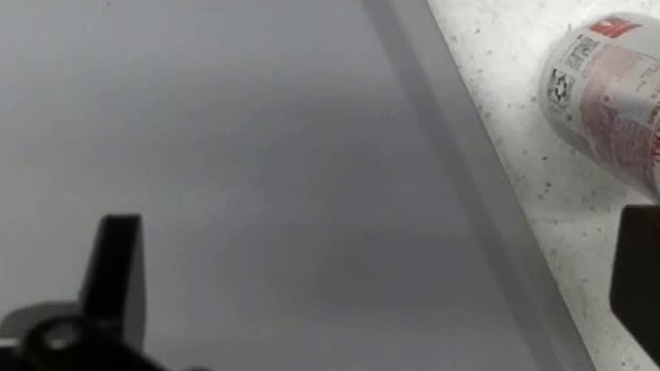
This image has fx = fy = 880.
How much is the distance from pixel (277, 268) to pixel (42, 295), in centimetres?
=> Around 10.0 cm, point to point.
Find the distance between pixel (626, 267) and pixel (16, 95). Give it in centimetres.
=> The distance is about 24.7 cm.
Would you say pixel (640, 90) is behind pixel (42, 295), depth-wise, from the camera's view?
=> No
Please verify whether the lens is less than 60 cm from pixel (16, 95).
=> Yes
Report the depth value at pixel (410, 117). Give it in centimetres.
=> It's about 35.9 cm away.
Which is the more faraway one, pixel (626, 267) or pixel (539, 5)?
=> Probably pixel (539, 5).
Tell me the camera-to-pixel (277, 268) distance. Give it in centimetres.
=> The depth is 37.2 cm.
